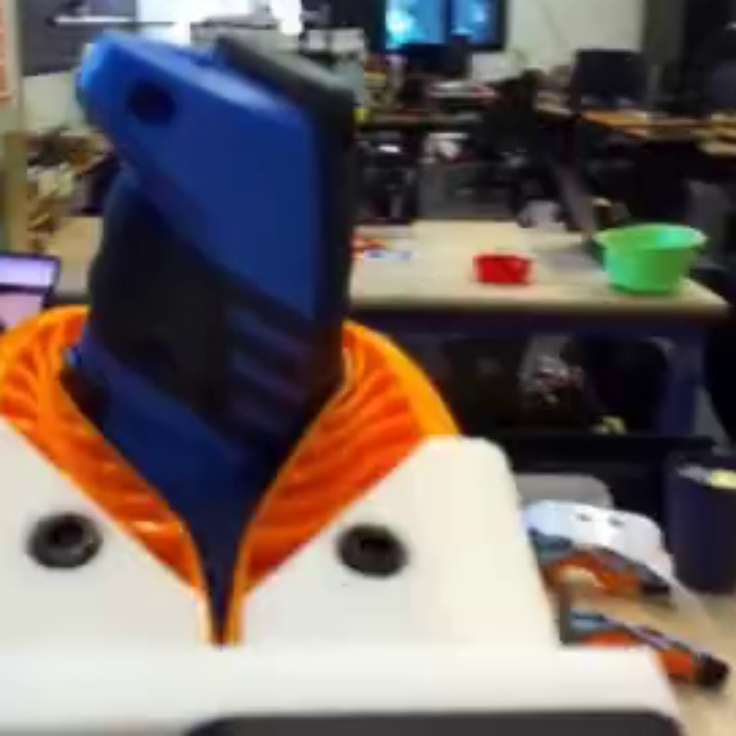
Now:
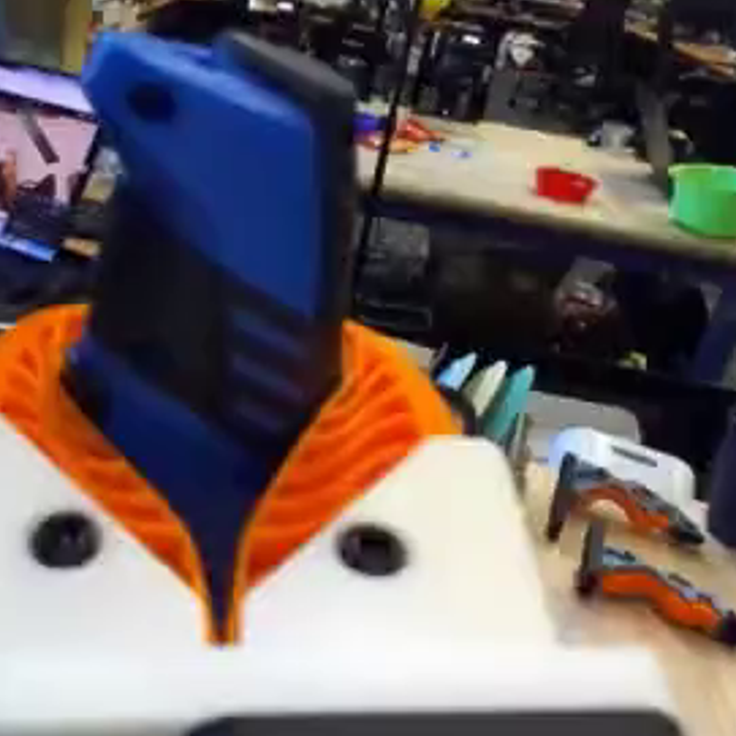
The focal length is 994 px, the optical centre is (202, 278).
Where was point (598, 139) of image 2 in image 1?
[528, 219]
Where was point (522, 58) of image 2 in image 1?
[451, 151]
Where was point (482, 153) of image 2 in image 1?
[421, 251]
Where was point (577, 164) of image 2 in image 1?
[511, 246]
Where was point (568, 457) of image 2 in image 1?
[534, 531]
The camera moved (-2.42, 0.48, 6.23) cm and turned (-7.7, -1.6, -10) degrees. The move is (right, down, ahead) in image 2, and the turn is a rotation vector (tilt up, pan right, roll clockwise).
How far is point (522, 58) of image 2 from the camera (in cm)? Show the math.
Same point in image 1: (451, 151)
Lens distortion: small
Without the rotation = (451, 151) rotated by (7.7, 1.6, 10) degrees = (518, 61)
Parallax in x = 518 - 522 = -4 px, too small to triangulate
Depth by eye ≈ 539.8 cm
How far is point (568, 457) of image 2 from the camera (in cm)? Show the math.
Same point in image 1: (534, 531)
Lens distortion: small
Without the rotation = (534, 531) rotated by (7.7, 1.6, 10) degrees = (518, 450)
Parallax in x = 518 - 568 = -50 px
Pixels from centre = 518 - 202 = 316 px
Depth = (focal length · move right - pixels from centre · move ahead) / parallax = (994 · (-2.42) - 316 · 6.23) / (-50) = (-2405.48 - 1968.68) / (-50) = -4374.16 / (-50) = 87.5 cm
